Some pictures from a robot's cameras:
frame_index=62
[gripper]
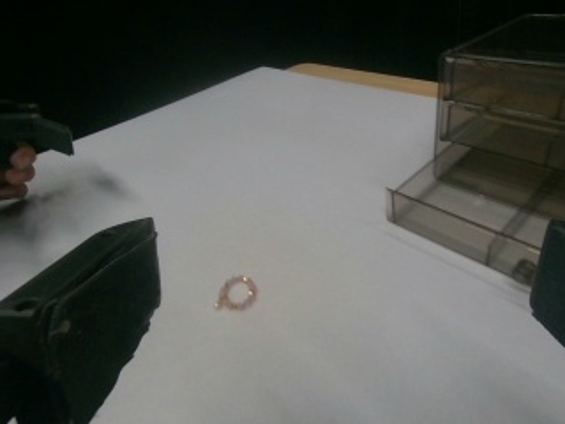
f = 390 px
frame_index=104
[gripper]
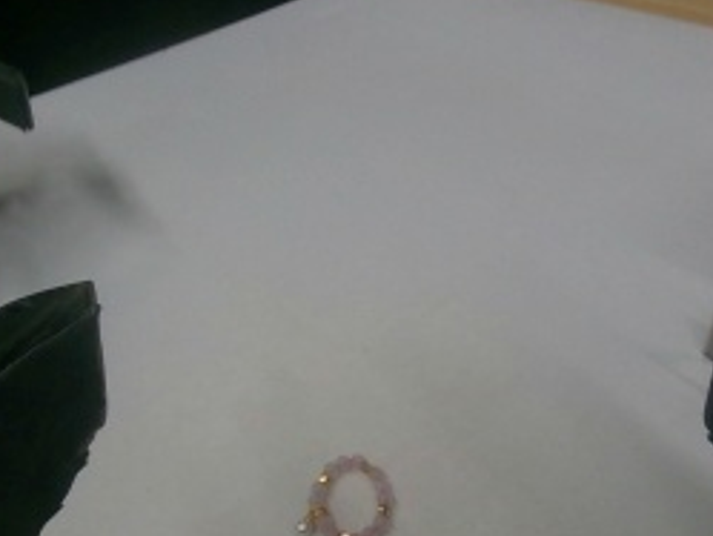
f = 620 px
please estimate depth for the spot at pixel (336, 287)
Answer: ~25.7 cm
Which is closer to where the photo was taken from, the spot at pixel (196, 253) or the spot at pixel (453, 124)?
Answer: the spot at pixel (196, 253)
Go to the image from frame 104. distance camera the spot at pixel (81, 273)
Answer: ~29.1 cm
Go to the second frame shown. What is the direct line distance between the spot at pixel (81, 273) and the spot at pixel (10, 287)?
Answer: ~3.5 cm
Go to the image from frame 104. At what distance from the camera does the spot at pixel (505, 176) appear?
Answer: ~29.9 cm
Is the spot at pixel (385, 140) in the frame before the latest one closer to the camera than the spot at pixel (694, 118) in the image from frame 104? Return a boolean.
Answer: false
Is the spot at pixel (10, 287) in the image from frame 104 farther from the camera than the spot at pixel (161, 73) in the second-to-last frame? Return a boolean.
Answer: false
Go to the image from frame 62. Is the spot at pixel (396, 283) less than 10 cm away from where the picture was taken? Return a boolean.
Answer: false
